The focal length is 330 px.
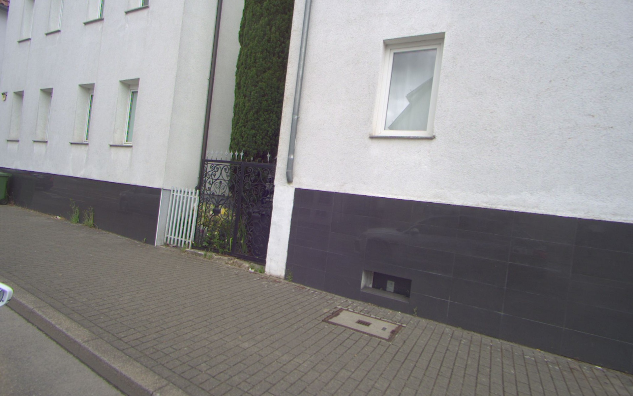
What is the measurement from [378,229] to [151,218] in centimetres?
489

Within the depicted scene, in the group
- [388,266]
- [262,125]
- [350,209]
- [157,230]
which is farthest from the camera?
[157,230]

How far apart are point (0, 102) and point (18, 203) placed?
3.64 m

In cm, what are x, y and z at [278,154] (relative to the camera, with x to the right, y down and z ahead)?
(-81, -103, 666)

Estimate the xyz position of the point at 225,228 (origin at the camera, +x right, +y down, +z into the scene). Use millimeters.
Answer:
(-1866, 418, 6547)

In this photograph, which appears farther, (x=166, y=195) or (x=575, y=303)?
(x=166, y=195)

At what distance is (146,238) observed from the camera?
687cm

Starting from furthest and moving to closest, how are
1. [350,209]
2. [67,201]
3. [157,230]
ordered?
[67,201], [157,230], [350,209]

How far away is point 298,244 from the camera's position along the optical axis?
17.3 feet

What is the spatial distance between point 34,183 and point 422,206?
10.9 m

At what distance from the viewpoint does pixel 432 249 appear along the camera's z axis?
4.31 metres

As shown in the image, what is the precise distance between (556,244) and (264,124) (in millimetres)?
4981

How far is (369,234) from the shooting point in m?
4.69

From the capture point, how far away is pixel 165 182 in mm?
6779

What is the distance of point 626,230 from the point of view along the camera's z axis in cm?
341

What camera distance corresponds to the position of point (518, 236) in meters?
3.86

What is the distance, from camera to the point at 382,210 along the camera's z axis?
4644 mm

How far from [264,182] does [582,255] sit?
513 centimetres

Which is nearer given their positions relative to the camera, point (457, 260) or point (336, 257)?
point (457, 260)

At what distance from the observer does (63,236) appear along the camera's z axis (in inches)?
264

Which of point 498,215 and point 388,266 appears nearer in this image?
point 498,215

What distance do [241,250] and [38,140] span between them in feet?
25.3

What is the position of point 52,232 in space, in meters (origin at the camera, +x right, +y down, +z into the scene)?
(-5.66, 0.52, 6.93)
